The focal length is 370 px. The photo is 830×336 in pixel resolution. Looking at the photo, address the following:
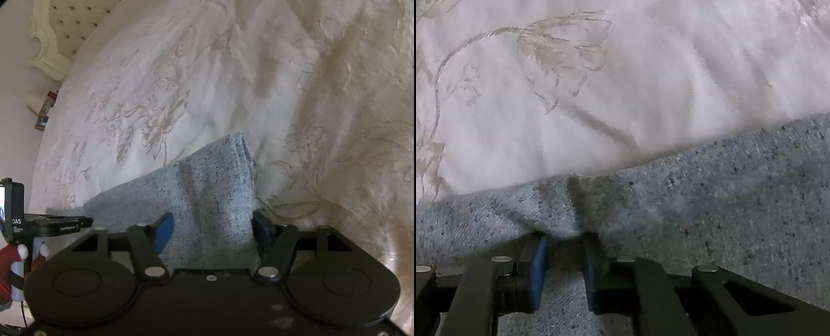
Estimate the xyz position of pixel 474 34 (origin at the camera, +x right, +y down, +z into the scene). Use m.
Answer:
(-0.064, -0.059, 0.145)

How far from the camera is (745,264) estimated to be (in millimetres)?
129

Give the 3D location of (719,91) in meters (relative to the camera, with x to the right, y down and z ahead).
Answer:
(0.037, -0.029, 0.136)

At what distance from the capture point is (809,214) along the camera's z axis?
0.421 feet

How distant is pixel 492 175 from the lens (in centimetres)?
13.8

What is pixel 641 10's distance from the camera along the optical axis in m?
0.141

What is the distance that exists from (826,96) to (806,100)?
0.42 inches

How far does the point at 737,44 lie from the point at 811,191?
2.52 inches

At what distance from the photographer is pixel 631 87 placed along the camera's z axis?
0.138 m

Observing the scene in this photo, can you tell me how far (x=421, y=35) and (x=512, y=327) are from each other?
0.458 feet

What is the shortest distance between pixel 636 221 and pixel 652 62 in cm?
6.1

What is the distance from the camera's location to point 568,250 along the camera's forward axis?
0.431ft

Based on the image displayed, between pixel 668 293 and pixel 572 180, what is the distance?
2.50 inches

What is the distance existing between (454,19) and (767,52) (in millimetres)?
138

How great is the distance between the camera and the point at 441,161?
0.140m

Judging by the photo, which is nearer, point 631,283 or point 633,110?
point 631,283

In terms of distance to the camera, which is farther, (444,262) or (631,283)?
(444,262)

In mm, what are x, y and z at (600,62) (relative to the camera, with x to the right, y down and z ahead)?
(-8, -41, 139)

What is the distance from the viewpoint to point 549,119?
0.454 feet

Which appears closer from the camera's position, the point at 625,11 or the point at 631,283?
the point at 631,283

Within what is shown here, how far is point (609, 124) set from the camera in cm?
13.7
